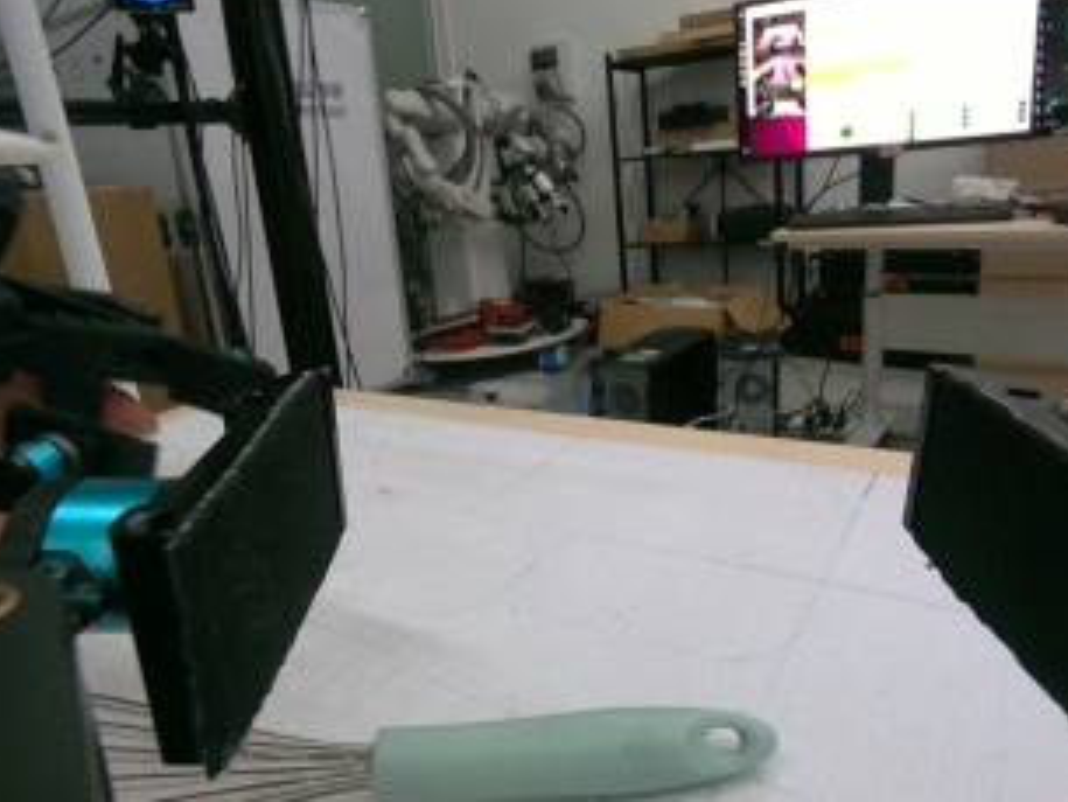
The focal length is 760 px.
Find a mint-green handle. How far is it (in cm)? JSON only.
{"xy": [611, 751], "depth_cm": 22.9}
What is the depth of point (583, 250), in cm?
371.1
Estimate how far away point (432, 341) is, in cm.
298.7
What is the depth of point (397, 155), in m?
3.059
